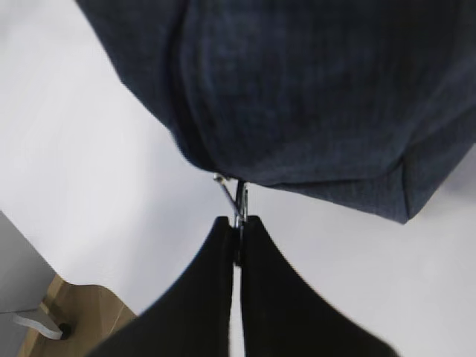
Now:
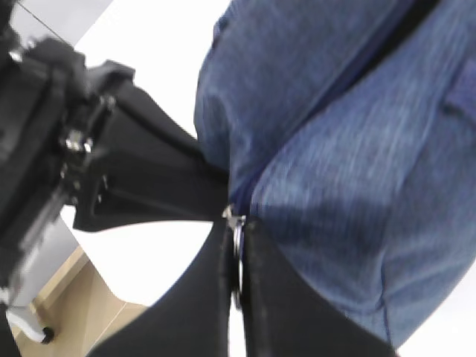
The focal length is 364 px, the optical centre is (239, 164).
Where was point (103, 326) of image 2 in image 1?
[116, 308]
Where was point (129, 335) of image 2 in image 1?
on the gripper
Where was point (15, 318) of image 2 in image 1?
[28, 322]
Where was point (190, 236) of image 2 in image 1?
[118, 194]
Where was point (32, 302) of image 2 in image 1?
[43, 302]
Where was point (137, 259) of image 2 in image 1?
[69, 236]
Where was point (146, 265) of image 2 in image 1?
[78, 241]
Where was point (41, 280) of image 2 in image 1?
[44, 281]
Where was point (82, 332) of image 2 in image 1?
[98, 320]
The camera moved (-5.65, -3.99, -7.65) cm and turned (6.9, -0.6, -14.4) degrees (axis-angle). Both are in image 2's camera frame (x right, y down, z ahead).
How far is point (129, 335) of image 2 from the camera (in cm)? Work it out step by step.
Match in image 1: it moves with the camera, so can't triangulate
Estimated depth ≈ 6.0 cm
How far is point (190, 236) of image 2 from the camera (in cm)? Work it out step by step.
Match in image 1: (118, 194)
Lens distortion: small
Corrected for the turn = (118, 194) rotated by (-6.9, 0.6, 14.4) degrees = (112, 207)
Disparity in x = 112 - 190 = -78 px
Pixels from centre = 112 - 239 = -127 px
Depth = (focal length · move right - pixels from centre · move ahead) / disparity = (364 · (-5.65) - (-127) · (-7.65)) / (-78) = (-2056.6 - 971.55) / (-78) = -3028.15 / (-78) = 38.8 cm
